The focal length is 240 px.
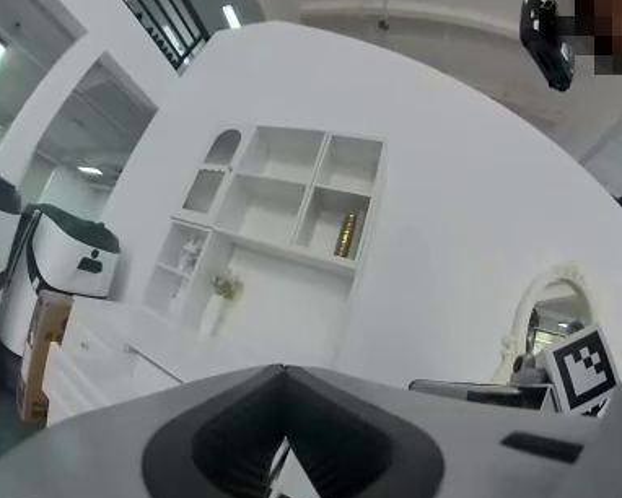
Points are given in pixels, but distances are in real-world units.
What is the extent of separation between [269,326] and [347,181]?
890 mm

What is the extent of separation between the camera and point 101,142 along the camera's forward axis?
10.751ft

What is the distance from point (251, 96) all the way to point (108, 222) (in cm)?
158.5

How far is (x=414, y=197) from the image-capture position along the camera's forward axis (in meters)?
1.28

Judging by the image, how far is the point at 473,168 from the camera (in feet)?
4.17

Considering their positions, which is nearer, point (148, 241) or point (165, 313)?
point (165, 313)

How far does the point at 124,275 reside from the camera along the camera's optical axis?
57.53 inches

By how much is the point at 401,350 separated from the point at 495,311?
20.01 inches

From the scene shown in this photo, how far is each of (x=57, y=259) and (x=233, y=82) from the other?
191.6 cm

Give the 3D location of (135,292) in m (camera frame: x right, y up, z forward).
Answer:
(-1.175, -0.299, 1.405)

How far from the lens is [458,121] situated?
4.517 feet

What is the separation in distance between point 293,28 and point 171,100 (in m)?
1.44

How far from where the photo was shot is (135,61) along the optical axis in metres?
1.52

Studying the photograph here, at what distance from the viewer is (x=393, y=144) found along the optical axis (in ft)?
4.57

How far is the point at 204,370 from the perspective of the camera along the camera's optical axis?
2.268 feet

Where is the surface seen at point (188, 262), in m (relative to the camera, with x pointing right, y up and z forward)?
(-0.611, -0.071, 1.130)

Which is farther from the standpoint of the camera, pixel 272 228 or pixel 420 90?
pixel 420 90

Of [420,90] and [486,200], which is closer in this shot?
[486,200]

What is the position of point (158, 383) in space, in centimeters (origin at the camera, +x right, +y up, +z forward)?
(-47.0, -43.0, 63.0)

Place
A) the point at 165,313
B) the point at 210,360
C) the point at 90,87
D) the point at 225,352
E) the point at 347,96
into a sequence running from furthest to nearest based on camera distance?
1. the point at 90,87
2. the point at 347,96
3. the point at 165,313
4. the point at 225,352
5. the point at 210,360

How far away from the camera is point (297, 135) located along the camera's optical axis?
127.6cm

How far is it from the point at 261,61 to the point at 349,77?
0.88 meters

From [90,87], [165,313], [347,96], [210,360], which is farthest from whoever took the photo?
[90,87]
